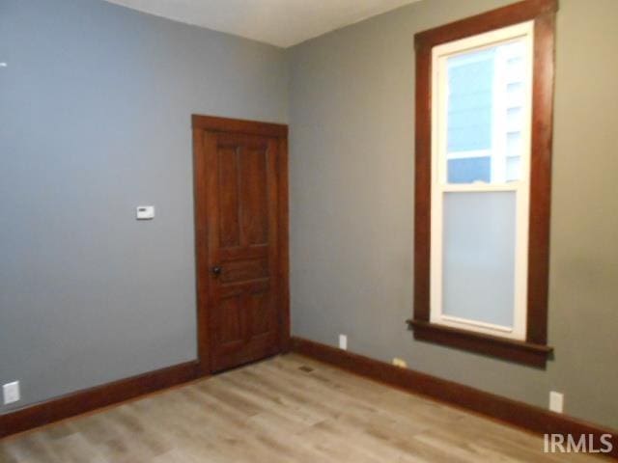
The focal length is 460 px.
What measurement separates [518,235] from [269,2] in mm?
2294

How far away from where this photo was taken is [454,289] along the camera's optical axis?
320 cm

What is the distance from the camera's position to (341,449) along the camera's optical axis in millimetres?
2625

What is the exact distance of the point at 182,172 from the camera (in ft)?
11.7

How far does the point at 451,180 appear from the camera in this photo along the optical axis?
3162mm

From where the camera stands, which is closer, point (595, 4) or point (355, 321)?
point (595, 4)

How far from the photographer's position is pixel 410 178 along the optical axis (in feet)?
11.0

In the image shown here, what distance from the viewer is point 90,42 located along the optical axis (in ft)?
10.1

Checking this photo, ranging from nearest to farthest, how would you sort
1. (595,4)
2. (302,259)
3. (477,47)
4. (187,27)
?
(595,4) < (477,47) < (187,27) < (302,259)

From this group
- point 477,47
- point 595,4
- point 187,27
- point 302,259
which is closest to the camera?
point 595,4

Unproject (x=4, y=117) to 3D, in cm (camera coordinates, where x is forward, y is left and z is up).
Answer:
(275, 183, 69)

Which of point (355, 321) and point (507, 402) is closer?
point (507, 402)

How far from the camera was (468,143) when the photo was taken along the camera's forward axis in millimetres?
3051

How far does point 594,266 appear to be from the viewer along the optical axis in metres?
2.54

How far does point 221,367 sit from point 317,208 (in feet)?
5.19

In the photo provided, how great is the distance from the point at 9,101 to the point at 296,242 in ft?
7.97

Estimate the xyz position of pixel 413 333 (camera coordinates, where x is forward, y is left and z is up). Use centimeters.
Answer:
(339, -78, -76)

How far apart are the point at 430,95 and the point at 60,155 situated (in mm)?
2509

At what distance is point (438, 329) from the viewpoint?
10.6 ft

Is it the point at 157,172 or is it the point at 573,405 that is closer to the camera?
the point at 573,405

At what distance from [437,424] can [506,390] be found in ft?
1.62

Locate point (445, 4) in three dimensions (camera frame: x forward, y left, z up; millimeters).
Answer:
(3088, -923, 1536)

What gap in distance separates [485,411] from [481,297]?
0.74 metres
